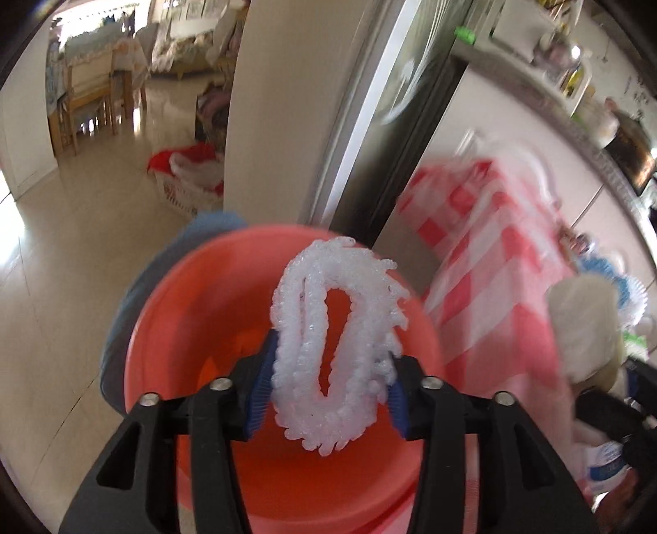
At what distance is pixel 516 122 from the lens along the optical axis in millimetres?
336

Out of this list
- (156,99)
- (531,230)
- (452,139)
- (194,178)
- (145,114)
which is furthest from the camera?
(156,99)

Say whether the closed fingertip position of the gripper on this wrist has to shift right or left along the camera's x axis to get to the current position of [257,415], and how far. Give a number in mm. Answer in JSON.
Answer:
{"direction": "left", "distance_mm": 25}

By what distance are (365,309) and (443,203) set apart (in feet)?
1.52

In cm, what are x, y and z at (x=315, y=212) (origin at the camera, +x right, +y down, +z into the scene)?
(-1.9, -7.6, 32.0)

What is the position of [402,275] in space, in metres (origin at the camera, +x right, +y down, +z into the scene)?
(0.201, 0.011, 0.687)

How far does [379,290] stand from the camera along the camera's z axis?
0.12 metres

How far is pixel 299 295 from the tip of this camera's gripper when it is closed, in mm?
31

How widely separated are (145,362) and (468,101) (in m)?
0.60

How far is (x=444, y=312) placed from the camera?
0.907 ft

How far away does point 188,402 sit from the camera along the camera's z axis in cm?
7.0

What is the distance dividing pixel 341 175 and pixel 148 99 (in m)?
2.83

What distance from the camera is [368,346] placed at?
10.8cm

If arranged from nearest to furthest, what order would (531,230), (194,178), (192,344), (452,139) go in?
(192,344) → (531,230) → (452,139) → (194,178)

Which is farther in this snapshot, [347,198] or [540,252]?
[347,198]

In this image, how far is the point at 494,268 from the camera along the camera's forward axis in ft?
0.66

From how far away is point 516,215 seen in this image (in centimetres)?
23.5

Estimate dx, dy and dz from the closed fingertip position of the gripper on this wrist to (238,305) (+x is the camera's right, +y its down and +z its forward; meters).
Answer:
(-0.087, -0.002, 0.097)

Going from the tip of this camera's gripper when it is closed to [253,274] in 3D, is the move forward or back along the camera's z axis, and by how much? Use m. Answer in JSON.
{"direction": "forward", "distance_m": 0.078}

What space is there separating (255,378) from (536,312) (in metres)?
0.19

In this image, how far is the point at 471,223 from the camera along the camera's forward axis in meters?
0.34

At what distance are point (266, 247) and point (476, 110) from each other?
0.49 m

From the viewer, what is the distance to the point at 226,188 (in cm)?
46.0

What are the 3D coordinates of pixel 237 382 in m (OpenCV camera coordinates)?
(-0.033, 0.039, 0.078)

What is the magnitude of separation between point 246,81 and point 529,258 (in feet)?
1.42

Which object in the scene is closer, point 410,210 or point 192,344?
point 192,344
